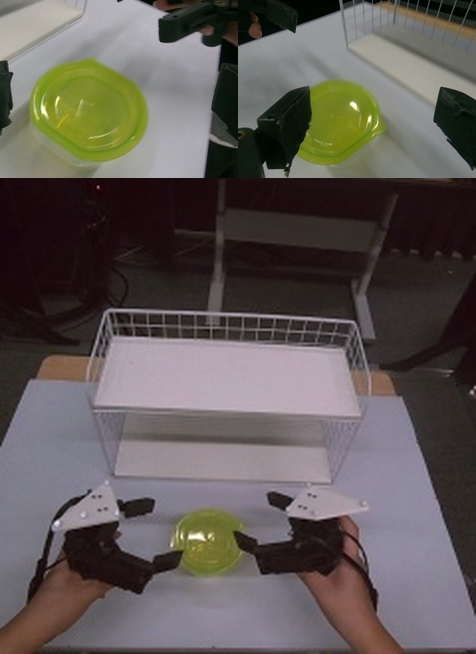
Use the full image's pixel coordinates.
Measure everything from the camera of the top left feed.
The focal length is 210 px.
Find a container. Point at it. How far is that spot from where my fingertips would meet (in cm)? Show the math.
Where the fingertips would meet: at (110, 76), depth ≈ 11.4 cm
Container: at (88, 111), depth ≈ 18.7 cm
Ahead = object depth − fingertip depth = 18.7 − 11.4 = 7.3 cm
Right of the fingertips ≈ -1.4 cm
Down from the fingertips ≈ 3.6 cm
Total distance = √(ahead² + right² + down²) = √(7.3² + (-1.4)² + 3.6²) = 8.3 cm
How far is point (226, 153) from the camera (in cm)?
24.7
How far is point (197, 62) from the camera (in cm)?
39.2
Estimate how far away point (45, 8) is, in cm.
39.1
